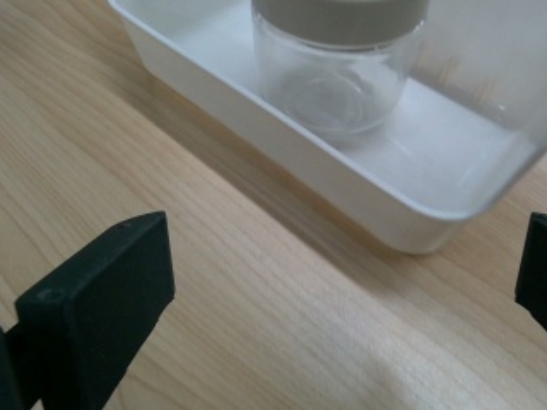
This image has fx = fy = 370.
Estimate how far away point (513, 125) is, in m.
0.220
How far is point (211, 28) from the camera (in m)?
0.262
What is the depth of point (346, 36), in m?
0.142
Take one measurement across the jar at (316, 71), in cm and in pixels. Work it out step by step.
Real size ≈ 7.3 cm
Edge pixels: (260, 71), (409, 71)
Size in pixels = 409 - 260 = 149 px
